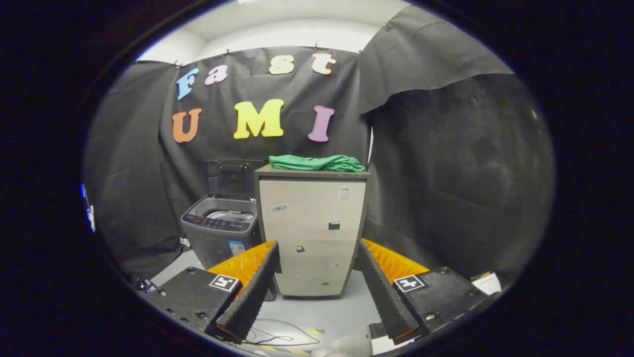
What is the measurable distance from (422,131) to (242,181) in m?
0.920

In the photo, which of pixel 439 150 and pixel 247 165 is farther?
pixel 247 165

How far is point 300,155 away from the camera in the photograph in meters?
1.120

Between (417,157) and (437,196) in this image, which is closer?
(437,196)

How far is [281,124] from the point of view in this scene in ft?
3.359

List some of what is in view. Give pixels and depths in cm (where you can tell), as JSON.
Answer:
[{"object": "beige cabinet", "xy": [312, 233], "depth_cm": 54.5}, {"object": "thin cable", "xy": [277, 337]}, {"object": "clothes", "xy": [317, 162], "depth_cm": 56.0}]

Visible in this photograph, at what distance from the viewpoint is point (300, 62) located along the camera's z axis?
2.917ft

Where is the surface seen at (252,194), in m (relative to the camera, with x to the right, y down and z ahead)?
(-0.371, 0.087, 0.806)

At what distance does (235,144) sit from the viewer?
999 mm

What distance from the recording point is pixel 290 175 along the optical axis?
0.473 meters

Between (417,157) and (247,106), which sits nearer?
(417,157)

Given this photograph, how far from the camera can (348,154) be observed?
1.098m

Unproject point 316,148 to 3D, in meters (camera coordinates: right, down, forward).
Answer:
(-0.034, -0.255, 1.125)

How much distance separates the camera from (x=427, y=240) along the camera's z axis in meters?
0.555

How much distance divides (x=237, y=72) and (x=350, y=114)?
0.981 m

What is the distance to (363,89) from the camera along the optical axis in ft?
2.953

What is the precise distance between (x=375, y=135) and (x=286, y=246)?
919 millimetres

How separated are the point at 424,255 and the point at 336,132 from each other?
1.048 m
